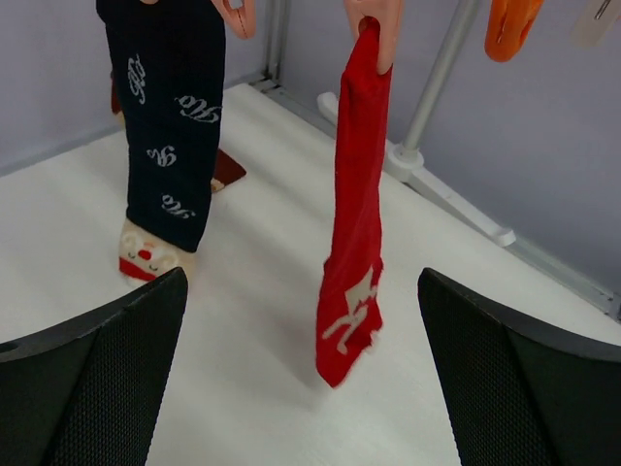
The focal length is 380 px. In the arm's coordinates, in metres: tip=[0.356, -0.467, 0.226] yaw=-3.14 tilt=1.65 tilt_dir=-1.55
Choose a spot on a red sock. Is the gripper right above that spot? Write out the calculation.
Red sock: pixel (347, 311)
Where the gripper would land: (265, 439)
Error right in the picture ≈ 0.043 m
Error up in the picture ≈ 0.050 m
Picture right, in the arm's axes = (cos(yaw), sin(yaw)) = (cos(-3.14), sin(-3.14)) = (-1.000, -0.002)
Picture up, in the arm's axes = (-sin(yaw), cos(yaw)) = (0.002, -1.000)
Move = error right * picture right + error up * picture up = 0.043 * (-1.000, -0.002) + 0.050 * (0.002, -1.000) = (-0.043, -0.050) m
Goal = tip + move = (0.356, -0.467) + (-0.043, -0.050) = (0.313, -0.517) m
Distance to move = sqrt((-0.043)^2 + (-0.050)^2) = 0.066 m
Lined up (within 0.02 m)? 0.066 >= 0.02, so no
